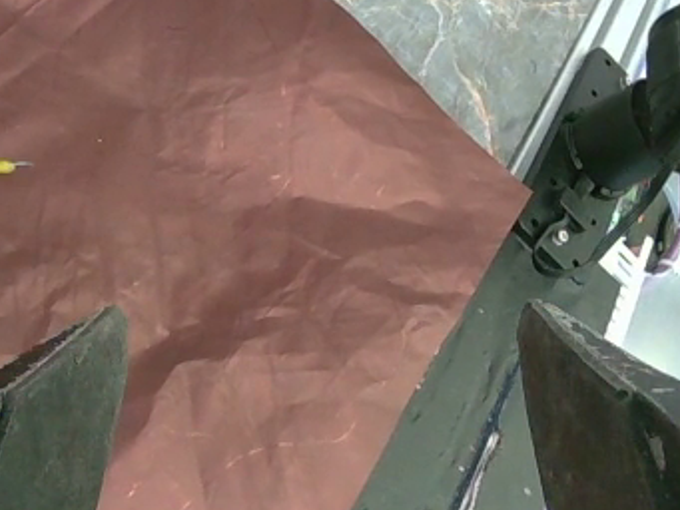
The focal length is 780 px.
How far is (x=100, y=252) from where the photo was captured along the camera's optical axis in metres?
0.353

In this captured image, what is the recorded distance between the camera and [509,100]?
53.9 cm

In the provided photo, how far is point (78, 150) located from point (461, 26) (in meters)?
0.291

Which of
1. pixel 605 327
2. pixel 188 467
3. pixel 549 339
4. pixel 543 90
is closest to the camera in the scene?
pixel 549 339

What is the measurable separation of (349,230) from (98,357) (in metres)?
0.287

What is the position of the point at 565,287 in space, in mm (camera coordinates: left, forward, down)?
(-146, 507, 21)

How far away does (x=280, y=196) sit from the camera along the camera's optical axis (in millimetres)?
403

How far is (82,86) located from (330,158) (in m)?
0.131

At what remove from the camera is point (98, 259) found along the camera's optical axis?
0.351 meters

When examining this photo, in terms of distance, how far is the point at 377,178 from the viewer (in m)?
0.427

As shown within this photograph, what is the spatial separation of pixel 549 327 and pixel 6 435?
0.282 ft

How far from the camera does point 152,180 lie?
0.375 m

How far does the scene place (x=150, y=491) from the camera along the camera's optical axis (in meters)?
0.333

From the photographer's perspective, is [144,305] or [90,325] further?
[144,305]

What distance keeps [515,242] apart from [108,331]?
39.0 centimetres

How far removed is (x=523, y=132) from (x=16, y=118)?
13.08 inches

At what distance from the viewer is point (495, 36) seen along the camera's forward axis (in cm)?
55.1

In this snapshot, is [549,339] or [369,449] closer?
[549,339]

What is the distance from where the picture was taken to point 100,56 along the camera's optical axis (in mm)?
376

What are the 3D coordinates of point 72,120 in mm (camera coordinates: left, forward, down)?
(126, 363, -63)

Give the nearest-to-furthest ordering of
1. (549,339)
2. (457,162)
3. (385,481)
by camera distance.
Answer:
(549,339) < (385,481) < (457,162)

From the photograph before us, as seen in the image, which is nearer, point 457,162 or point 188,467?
point 188,467

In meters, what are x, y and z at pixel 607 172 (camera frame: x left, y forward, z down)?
(-0.177, 0.518, -0.055)
